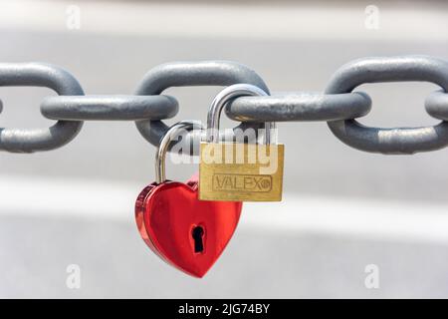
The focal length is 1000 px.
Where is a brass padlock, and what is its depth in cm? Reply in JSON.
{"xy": [239, 159], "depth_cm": 44.5}
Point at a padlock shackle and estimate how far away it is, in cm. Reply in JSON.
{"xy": [223, 103], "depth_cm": 42.8}
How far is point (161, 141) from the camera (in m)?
0.447
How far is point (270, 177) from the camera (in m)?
0.447
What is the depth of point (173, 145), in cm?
45.1
